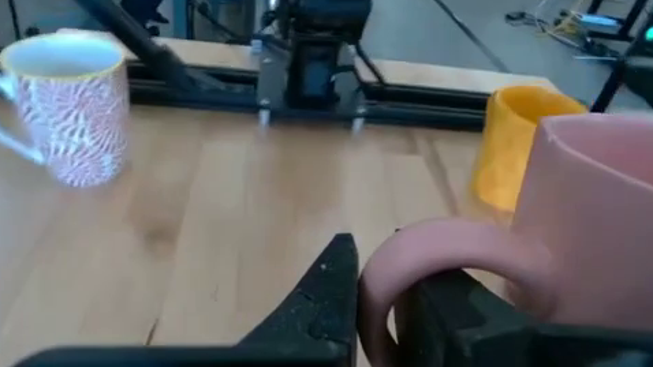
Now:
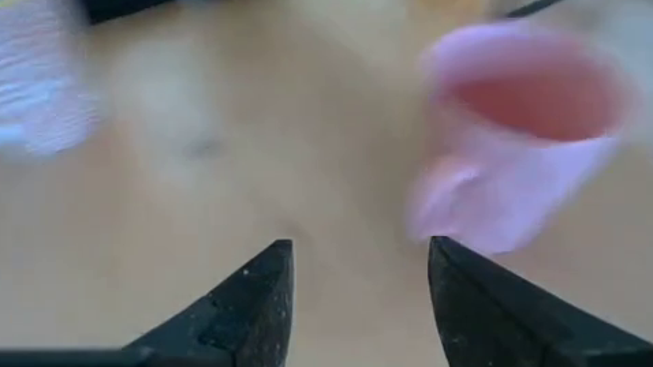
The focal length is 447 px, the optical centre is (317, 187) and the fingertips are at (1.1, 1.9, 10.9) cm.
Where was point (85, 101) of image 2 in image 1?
[109, 158]
